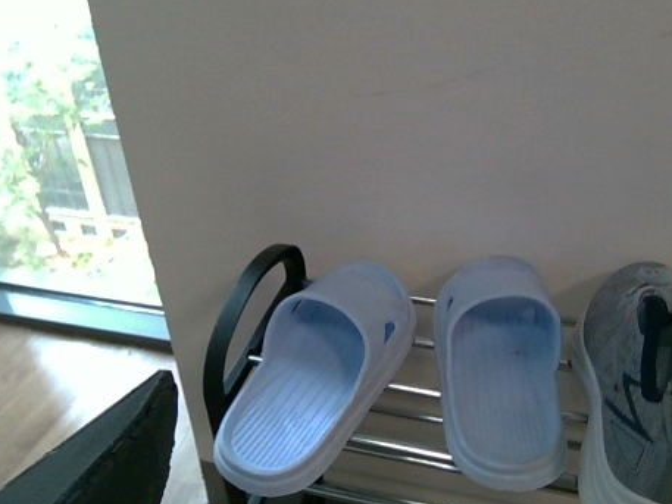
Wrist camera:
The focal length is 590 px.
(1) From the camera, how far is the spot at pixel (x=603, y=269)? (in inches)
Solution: The depth is 20.9 in.
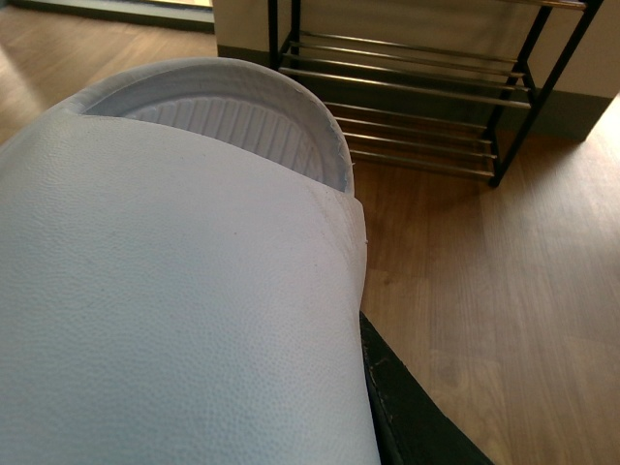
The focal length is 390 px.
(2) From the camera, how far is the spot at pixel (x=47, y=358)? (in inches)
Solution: The depth is 2.5 in.
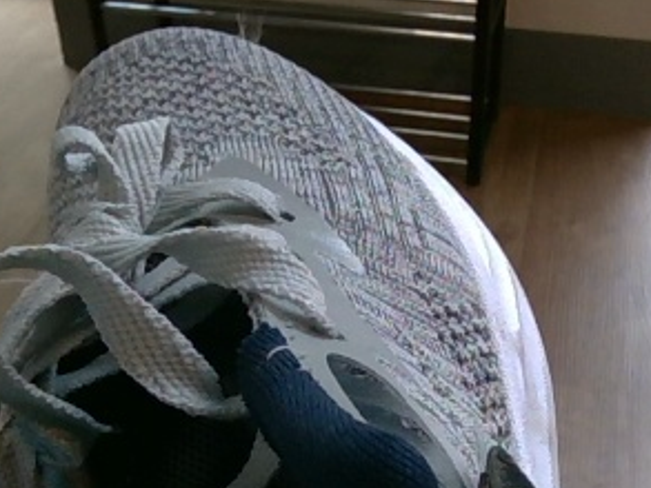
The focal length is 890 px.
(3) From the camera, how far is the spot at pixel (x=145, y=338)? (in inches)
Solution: The depth is 4.3 in.
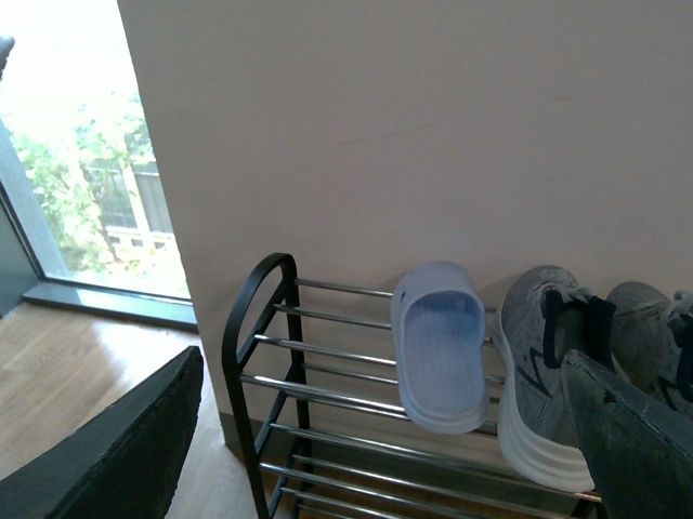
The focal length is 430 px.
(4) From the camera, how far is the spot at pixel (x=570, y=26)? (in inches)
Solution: The depth is 15.9 in.
